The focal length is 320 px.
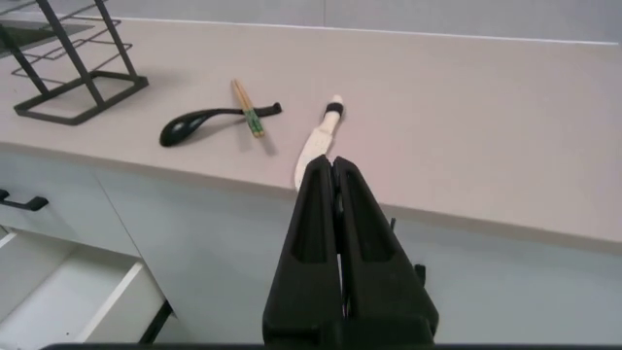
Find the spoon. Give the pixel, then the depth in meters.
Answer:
(199,122), 0.382 meters

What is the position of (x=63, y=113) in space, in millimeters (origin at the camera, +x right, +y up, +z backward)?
(-348, 90, -444)

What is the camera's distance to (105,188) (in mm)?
412

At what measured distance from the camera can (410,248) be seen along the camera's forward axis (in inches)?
13.27

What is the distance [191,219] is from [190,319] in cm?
35.4

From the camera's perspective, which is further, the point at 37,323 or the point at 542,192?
the point at 37,323

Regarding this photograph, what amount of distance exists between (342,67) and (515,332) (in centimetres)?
46.9

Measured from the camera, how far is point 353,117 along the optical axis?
42.9cm

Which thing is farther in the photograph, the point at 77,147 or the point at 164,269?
the point at 164,269

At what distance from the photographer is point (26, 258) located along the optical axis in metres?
0.659

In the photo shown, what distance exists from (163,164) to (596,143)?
1.717ft

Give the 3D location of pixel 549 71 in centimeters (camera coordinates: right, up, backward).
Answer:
(43.1, 18.9, -56.4)

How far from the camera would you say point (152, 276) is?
58.5 centimetres

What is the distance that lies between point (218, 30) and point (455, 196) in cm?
70.1

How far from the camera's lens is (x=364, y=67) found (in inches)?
22.38

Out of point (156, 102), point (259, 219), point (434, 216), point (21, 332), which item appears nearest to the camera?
point (434, 216)

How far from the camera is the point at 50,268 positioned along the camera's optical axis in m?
0.708

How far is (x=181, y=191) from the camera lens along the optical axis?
370mm
